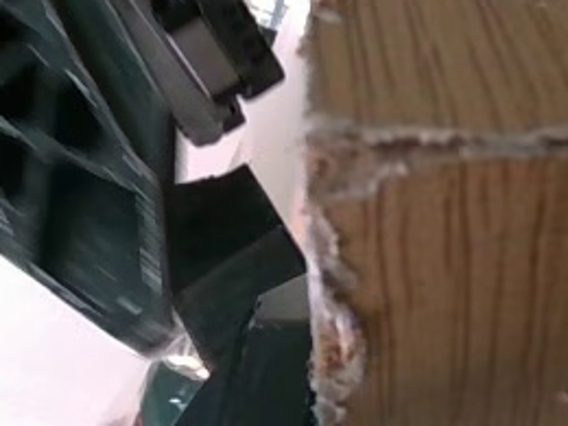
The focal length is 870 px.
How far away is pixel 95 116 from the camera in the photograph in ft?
0.400

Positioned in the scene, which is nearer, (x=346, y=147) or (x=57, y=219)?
(x=346, y=147)

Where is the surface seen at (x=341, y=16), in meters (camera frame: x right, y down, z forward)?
(0.005, -0.015, 0.068)

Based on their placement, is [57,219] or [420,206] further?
[57,219]

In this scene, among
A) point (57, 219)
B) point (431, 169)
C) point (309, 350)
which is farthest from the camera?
point (57, 219)

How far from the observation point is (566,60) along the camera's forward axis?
0.063m

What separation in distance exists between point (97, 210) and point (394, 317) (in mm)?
68

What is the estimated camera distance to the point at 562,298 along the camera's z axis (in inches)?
2.34

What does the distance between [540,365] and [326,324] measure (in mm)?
16

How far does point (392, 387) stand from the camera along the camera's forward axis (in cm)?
6.3

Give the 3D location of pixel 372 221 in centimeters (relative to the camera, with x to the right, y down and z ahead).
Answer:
(0.6, 0.1, 5.7)

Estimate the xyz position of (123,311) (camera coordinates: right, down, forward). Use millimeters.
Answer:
(-21, 13, 116)

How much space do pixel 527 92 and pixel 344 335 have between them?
21mm

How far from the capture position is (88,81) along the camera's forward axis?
122 mm

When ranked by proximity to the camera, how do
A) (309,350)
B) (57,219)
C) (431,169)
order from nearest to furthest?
(431,169) < (309,350) < (57,219)

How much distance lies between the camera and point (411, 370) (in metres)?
0.062

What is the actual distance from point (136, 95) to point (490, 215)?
0.076 m

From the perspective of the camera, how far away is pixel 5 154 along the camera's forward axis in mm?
126

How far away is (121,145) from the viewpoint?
0.120m

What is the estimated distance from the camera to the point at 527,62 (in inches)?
2.47

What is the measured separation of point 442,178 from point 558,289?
0.012 metres

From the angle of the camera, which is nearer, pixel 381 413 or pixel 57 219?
pixel 381 413
